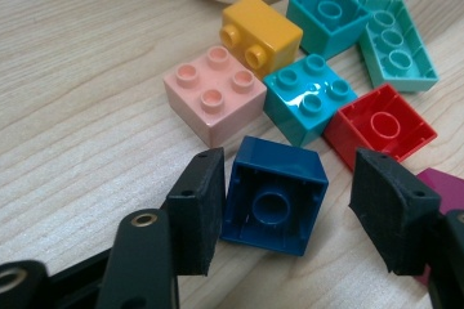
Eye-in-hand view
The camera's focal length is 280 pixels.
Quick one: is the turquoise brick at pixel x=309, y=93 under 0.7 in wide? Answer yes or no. no
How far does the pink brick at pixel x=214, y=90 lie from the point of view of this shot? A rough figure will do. 4 in
